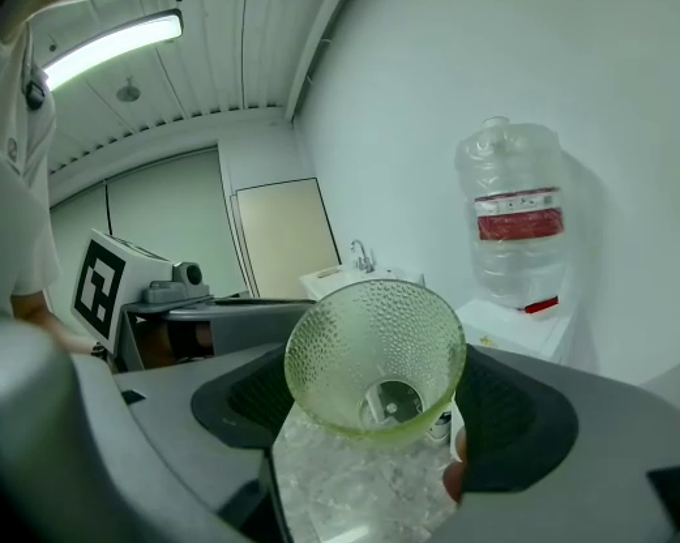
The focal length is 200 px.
From the look of it, the spot at (457,221) is 65cm from the camera.
Out of the spot at (486,226) and the spot at (299,265), closest to the camera is the spot at (486,226).
Relative to the camera, the spot at (520,294) sits at a depth of 32cm.
